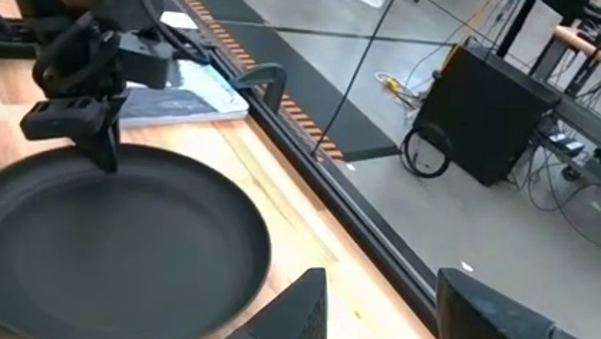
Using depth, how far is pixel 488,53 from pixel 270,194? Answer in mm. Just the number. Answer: 2287
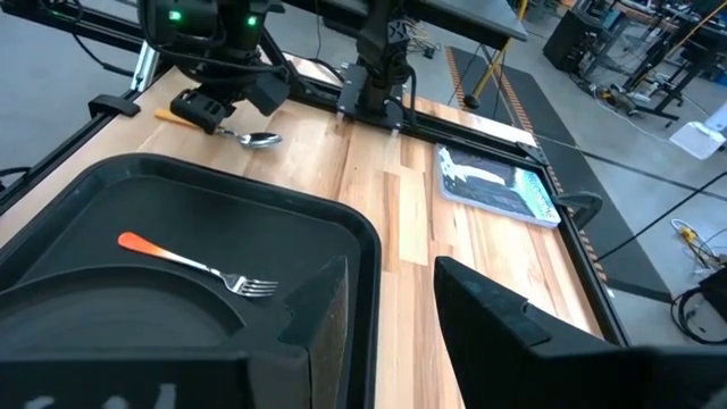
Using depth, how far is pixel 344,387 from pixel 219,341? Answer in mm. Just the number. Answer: 120
